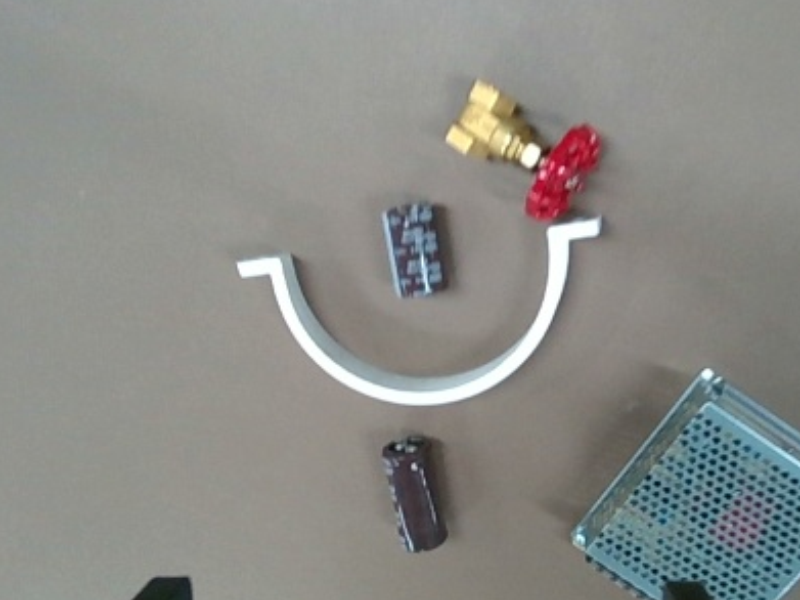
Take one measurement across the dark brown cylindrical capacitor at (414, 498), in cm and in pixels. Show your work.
Physical size ≈ 6.6 cm
Opposite edges: (404, 440), (424, 550)
Size in pixels = √((424 - 404)² + (550 - 440)²) = 112 px
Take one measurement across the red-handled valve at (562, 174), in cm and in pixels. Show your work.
Physical size ≈ 5.1 cm
Opposite edges: (534, 218), (592, 129)
Size in pixels = √((592 - 534)² + (218 - 129)²) = 106 px
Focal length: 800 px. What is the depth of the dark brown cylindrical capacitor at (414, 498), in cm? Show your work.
Depth = focal length · physical size / size in pixels = 800 · 6.6 / 112 = 47.1 cm
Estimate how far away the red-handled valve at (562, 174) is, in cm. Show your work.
Depth = focal length · physical size / size in pixels = 800 · 5.1 / 106 = 38.5 cm
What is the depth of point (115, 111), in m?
0.45
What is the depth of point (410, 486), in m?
0.46
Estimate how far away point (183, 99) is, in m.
0.44
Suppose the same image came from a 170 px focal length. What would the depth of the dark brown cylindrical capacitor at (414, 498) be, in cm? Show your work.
Depth = focal length · physical size / size in pixels = 170 · 6.6 / 112 = 10.0 cm
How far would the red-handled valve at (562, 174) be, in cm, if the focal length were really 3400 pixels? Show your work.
Depth = focal length · physical size / size in pixels = 3400 · 5.1 / 106 = 163.6 cm
